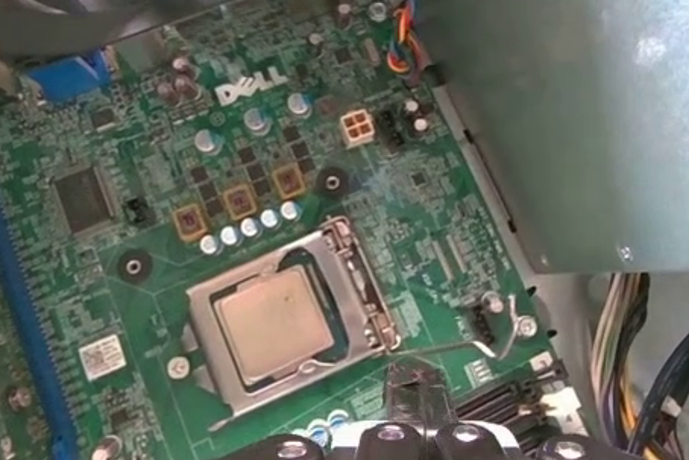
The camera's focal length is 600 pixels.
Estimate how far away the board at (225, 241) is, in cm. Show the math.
Actual size ≈ 16.1 cm
Opposite edges: (40, 318), (463, 145)
Apparent size = √((463 − 40)² + (318 − 145)²) = 457 px
Depth = focal length × actual size / apparent size = 600 × 16.1 / 457 = 21.1 cm
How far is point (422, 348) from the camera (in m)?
0.213
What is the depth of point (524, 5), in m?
0.159
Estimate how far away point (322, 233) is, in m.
0.211
